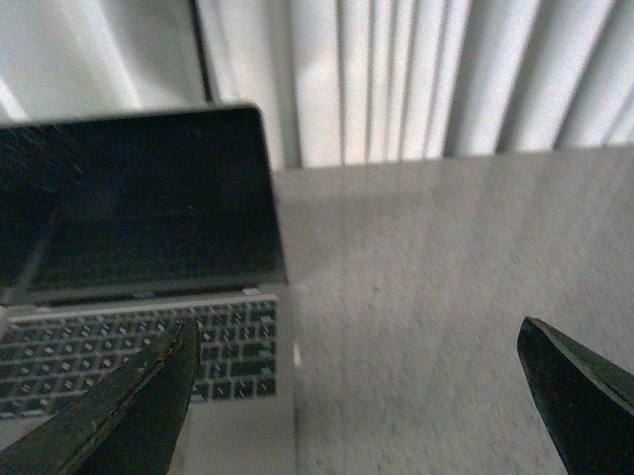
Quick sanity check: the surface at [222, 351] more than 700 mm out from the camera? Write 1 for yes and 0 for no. 0
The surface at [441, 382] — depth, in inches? 13.4 in.
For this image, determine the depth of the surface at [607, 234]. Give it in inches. 18.6 in.
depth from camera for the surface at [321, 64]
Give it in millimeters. 487 mm.
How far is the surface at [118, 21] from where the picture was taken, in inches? 17.6 in.
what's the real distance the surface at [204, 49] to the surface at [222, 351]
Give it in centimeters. 33.1 cm.
